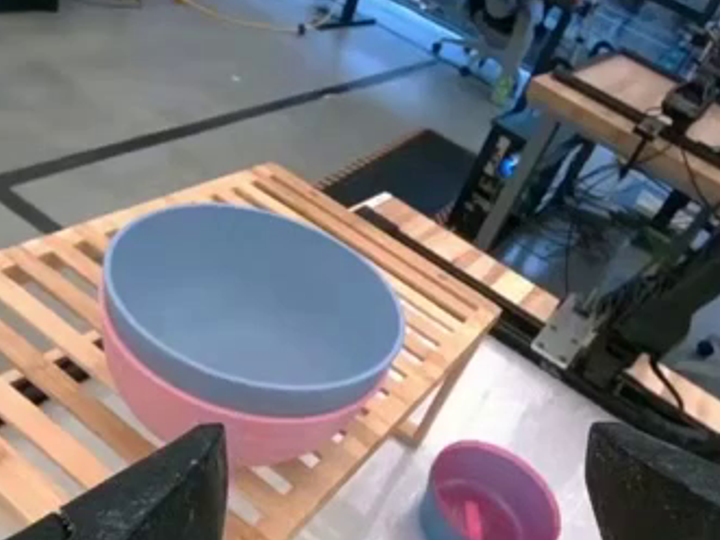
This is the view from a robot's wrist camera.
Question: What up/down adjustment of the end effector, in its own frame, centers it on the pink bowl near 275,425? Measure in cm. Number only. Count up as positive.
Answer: -9.6

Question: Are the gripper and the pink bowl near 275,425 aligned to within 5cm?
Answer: No

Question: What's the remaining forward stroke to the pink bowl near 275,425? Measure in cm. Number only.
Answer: 19.6

